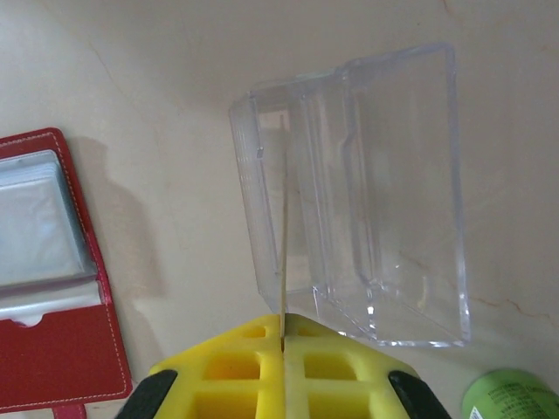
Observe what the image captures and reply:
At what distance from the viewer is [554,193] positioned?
0.548 feet

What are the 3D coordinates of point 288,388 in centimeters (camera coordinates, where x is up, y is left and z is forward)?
(-3.0, -0.2, 5.8)

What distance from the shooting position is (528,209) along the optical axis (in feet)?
0.555

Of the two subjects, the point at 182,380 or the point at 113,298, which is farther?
the point at 113,298

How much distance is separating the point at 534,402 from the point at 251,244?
0.157 metres

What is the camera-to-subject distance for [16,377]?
0.204 meters

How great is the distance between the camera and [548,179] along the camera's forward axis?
0.544 ft

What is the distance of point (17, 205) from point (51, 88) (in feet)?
0.209

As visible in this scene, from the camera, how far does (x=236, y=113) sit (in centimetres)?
17.2

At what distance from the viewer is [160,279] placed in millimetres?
193

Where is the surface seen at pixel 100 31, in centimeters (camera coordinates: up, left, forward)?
(8.9, 8.9, 17.0)

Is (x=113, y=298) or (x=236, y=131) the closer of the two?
(x=236, y=131)

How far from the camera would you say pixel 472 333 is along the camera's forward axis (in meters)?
0.184

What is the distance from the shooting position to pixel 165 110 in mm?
175

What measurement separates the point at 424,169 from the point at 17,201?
0.210 metres

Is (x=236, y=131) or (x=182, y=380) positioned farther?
(x=236, y=131)

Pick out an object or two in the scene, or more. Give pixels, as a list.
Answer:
- clear plastic box (384,192)

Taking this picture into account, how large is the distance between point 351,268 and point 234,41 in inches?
5.08
